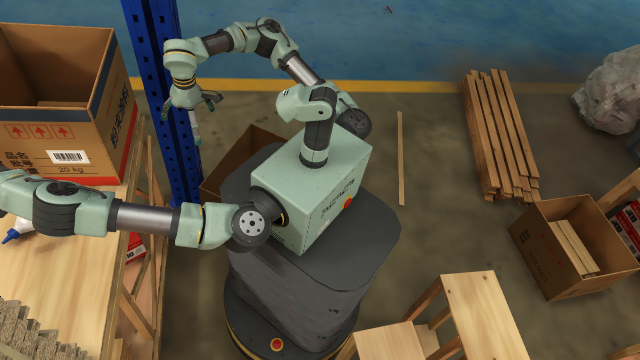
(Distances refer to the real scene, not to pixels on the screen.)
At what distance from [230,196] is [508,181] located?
178.1 cm

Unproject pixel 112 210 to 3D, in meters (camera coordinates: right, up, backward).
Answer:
(-0.409, -0.060, -0.802)

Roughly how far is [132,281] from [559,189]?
2.40 metres

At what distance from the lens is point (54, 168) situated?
1136 millimetres

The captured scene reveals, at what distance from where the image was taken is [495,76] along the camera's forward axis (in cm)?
290.5

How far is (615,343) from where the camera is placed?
1.94m

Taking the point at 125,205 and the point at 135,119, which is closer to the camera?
the point at 125,205

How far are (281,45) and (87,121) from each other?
0.54m

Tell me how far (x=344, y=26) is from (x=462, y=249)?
199.4 centimetres

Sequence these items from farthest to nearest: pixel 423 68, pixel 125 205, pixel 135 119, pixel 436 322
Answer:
pixel 423 68 → pixel 436 322 → pixel 135 119 → pixel 125 205

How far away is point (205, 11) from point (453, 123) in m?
2.01

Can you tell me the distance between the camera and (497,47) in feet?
10.96

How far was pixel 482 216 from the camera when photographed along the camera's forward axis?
2286mm

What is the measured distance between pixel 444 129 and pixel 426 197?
1.959 feet

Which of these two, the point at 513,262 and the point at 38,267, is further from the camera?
the point at 513,262

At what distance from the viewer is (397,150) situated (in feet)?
8.20

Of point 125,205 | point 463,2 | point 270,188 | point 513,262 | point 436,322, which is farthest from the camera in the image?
point 463,2

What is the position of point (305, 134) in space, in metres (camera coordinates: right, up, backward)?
(-0.032, 0.101, -0.901)

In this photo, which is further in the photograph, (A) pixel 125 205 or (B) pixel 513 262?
(B) pixel 513 262

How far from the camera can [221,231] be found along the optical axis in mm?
860

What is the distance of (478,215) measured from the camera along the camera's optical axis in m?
2.29

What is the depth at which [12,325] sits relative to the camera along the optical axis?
2.040ft

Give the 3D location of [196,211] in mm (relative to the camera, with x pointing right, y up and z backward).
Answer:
(-260, -66, -859)
